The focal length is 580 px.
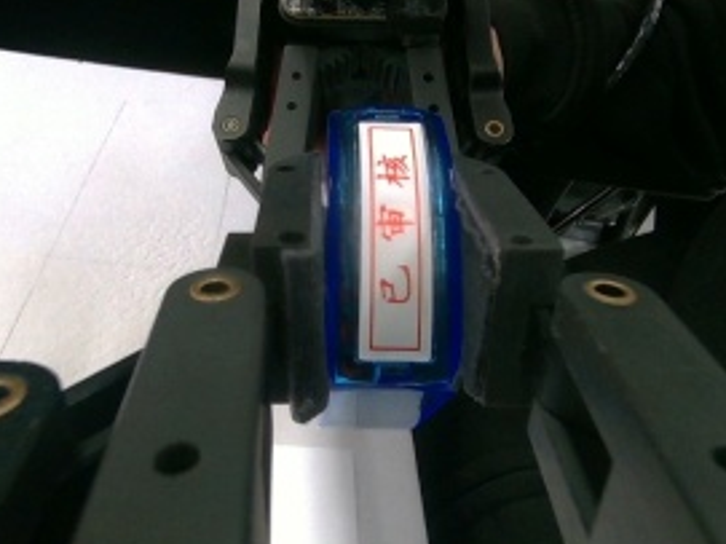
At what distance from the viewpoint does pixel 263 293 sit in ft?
0.251

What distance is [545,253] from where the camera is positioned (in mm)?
83

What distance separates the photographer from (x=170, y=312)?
72 mm

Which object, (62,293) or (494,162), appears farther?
(62,293)

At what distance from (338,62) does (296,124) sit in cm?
2.8

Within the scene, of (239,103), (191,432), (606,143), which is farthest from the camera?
(606,143)

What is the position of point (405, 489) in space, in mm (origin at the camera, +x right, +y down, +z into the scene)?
(19, 98, 266)

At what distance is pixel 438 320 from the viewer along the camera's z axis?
96 mm

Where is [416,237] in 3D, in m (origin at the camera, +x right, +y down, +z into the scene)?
(0.009, -0.006, 0.096)

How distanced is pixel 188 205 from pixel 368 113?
29.4 centimetres

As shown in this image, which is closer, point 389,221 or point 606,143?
point 389,221

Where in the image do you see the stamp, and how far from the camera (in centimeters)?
[395, 261], 9.6 centimeters

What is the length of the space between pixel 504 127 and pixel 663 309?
3.57 inches

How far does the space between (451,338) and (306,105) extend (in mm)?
86

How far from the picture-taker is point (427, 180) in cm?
10.0

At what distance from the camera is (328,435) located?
0.278 meters

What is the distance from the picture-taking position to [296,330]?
0.086 meters

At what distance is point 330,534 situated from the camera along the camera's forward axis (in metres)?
0.244
